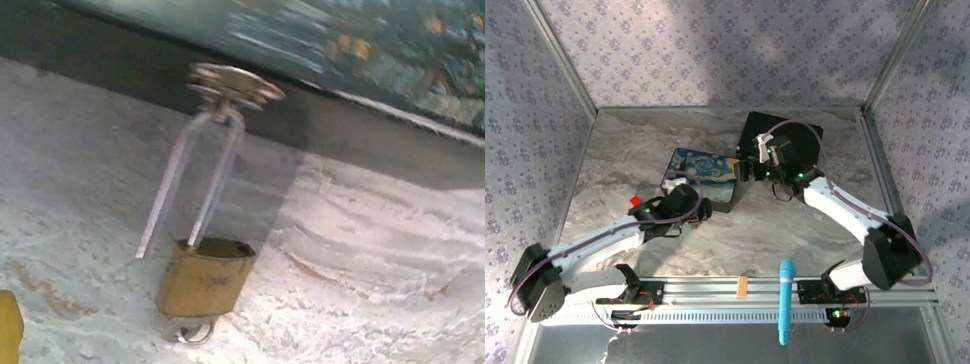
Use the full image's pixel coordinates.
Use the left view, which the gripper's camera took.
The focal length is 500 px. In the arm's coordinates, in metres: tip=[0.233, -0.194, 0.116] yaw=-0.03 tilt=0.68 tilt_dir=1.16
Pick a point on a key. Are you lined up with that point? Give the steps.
Key: pixel (188, 333)
Where the gripper would land if lowered straight down: (201, 273)
Error right in the picture ≈ 0.000 m
Error up in the picture ≈ -0.025 m
Picture right, in the arm's axes = (cos(yaw), sin(yaw)) = (cos(-0.03), sin(-0.03)) = (1.000, -0.030)
Picture up, in the arm's axes = (-sin(yaw), cos(yaw)) = (0.030, 1.000)
Move = error right · picture right + error up · picture up = 0.000 · (1.000, -0.030) + (-0.025) · (0.030, 1.000) = (-0.001, -0.025) m
New position = tip + move = (0.233, -0.194) + (-0.001, -0.025) = (0.232, -0.219) m
Distance to move = √((-0.001)² + (-0.025)²) = 0.025 m
Lined up (within 0.02 m)? 0.025 ≥ 0.02, so no
